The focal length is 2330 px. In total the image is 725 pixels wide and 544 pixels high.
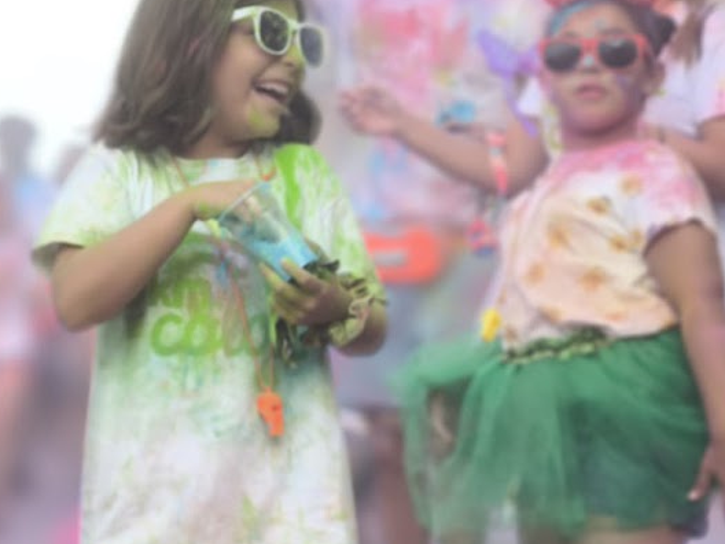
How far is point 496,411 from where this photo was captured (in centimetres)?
408

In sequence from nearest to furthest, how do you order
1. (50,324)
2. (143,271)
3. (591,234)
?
1. (143,271)
2. (591,234)
3. (50,324)

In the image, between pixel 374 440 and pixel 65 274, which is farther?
pixel 374 440

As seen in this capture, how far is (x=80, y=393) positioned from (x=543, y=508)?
11577 millimetres

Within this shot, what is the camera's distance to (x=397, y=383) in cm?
432

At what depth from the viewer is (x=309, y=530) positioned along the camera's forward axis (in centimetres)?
328

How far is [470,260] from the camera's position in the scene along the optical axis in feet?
19.6

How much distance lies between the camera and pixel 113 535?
326 centimetres

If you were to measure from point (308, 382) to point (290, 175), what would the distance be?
1.04 feet

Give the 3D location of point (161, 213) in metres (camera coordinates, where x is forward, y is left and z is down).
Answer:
(3.23, 0.28, -0.08)

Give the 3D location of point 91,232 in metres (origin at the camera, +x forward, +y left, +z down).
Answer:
(3.35, 0.39, -0.06)

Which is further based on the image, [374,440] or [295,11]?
[374,440]

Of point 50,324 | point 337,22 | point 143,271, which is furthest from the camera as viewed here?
point 50,324

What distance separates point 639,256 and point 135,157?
3.32ft

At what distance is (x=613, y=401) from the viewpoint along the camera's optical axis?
13.1ft

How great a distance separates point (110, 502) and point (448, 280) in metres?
2.79

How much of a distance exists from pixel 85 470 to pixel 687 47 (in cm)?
167

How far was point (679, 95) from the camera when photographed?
4.45 m

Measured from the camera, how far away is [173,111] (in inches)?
135

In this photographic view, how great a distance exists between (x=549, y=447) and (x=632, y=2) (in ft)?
2.70

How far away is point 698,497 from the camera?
399cm

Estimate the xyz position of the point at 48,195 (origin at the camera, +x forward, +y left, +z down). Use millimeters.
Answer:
(12113, 1638, -399)

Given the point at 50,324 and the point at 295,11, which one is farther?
the point at 50,324
